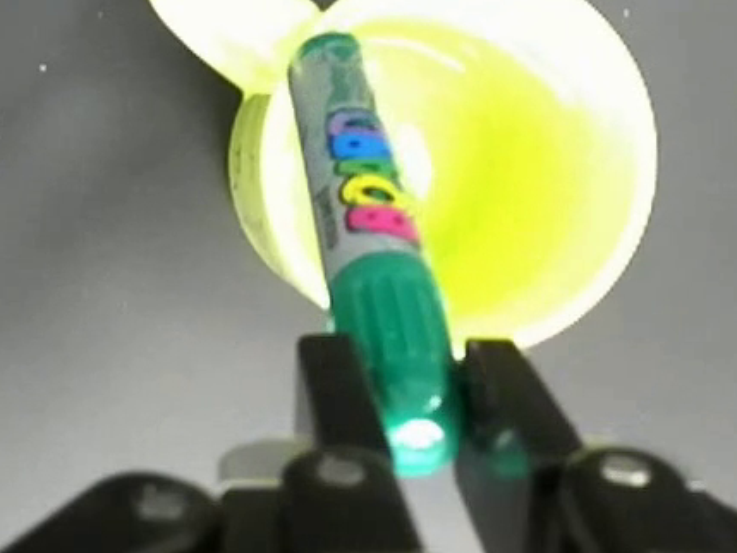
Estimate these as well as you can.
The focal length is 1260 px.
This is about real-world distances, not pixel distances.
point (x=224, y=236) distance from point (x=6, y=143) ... 0.068 meters
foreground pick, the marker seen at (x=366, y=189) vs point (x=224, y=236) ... the marker seen at (x=366, y=189)
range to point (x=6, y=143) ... 0.349 meters
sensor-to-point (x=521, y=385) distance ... 0.156 meters
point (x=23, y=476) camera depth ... 0.360 meters
